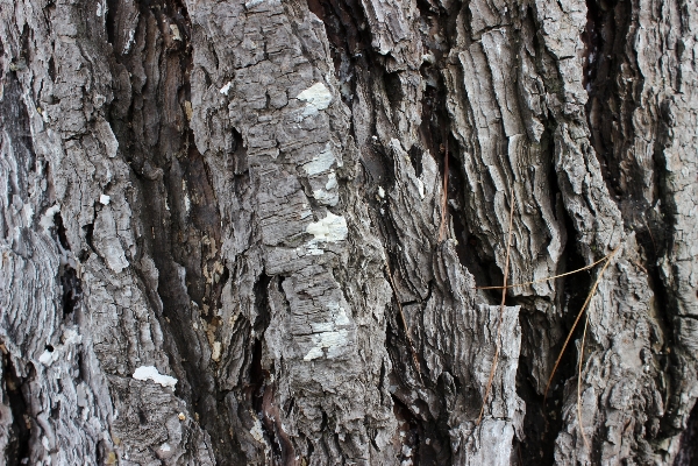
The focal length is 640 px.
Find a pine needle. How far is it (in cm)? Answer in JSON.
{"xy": [501, 306], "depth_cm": 38.3}
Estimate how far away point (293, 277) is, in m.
0.363
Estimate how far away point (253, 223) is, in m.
0.375
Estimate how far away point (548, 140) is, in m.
0.396
